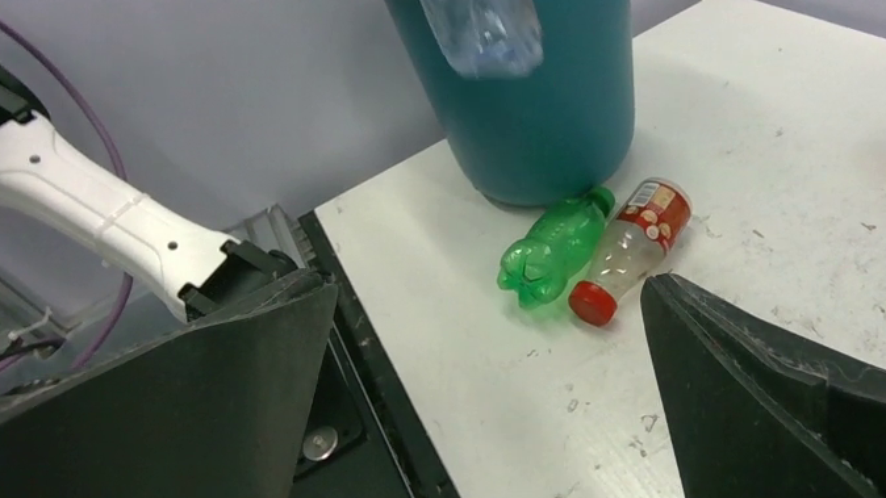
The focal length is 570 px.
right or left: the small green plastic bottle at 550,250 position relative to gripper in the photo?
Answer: right
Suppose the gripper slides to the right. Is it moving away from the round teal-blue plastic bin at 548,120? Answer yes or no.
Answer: no
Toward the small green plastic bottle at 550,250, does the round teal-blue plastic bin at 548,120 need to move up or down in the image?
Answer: down
